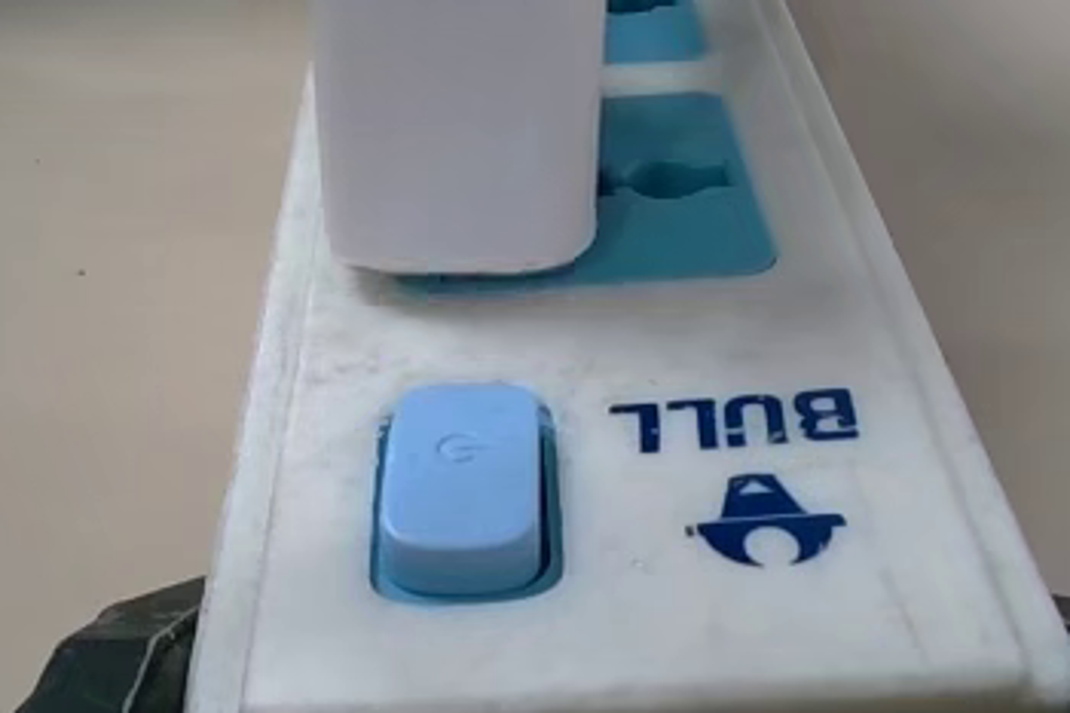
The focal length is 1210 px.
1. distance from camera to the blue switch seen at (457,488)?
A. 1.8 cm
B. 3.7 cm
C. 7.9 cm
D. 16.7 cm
C
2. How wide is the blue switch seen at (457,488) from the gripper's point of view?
1.1 cm
